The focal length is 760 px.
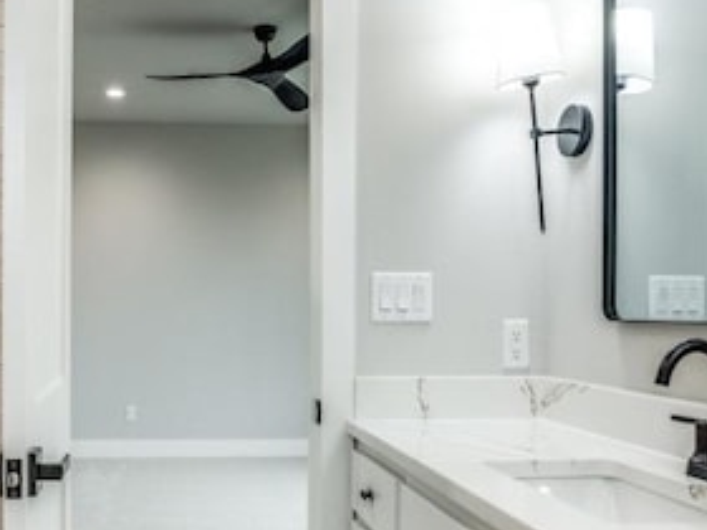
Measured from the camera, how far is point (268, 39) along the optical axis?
4.23m

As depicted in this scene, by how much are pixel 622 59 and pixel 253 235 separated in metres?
4.48

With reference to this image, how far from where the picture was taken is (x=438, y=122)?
205 cm

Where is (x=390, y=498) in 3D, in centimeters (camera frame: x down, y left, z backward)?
(48, -7, -158)

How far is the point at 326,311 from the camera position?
6.29 ft

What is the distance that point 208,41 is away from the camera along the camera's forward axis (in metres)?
4.35

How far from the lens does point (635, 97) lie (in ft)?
6.02

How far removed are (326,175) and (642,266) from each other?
2.36 feet

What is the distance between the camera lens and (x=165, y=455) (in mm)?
5735

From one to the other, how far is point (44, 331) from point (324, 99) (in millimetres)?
976

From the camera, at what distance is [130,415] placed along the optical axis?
5.71 meters

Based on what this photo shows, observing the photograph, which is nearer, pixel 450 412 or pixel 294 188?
pixel 450 412

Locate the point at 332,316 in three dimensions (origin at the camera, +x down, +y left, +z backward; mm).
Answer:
(132, 64, -1918)

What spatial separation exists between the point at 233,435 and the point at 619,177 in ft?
15.2

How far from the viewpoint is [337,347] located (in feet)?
6.28

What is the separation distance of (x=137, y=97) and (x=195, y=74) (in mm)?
681

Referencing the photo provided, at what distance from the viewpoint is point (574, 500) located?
1461mm

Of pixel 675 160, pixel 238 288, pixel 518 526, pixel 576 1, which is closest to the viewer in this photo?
pixel 518 526

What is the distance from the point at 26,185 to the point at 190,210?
497cm

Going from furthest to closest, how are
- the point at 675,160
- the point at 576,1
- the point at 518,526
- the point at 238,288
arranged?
the point at 238,288 → the point at 576,1 → the point at 675,160 → the point at 518,526

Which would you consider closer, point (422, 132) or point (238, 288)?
point (422, 132)

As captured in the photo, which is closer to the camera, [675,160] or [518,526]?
[518,526]

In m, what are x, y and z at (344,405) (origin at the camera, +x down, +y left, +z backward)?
(0.35, 0.03, -1.91)
